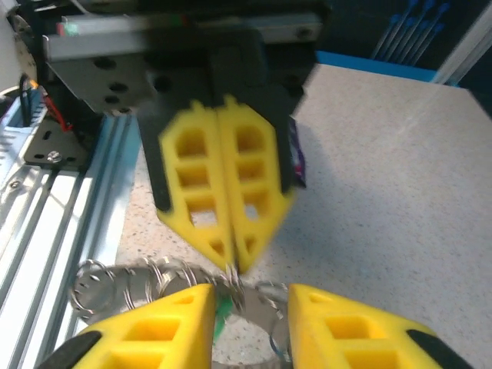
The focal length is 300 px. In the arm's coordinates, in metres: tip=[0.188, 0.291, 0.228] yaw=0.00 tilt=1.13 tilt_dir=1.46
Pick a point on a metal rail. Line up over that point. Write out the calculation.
Metal rail: at (58, 207)
Going straight down, the gripper lands: below the image
Offset right in the image ≈ -0.164 m
Offset up in the image ≈ 0.154 m
Image right, in the arm's axes = (cos(yaw), sin(yaw)) = (cos(0.00), sin(0.00)) = (1.000, 0.000)
Image up, in the arm's axes = (-sin(yaw), cos(yaw)) = (0.000, 1.000)
Move = offset right × image right + offset up × image up = -0.164 × (1.000, 0.000) + 0.154 × (0.000, 1.000) = (-0.164, 0.154) m
Target = tip + move = (0.188, 0.291) + (-0.164, 0.154) = (0.024, 0.445) m
Length of the move = √((-0.164)² + 0.154²) = 0.225 m
Already lined up (within 0.02 m)? 0.225 ≥ 0.02, so no
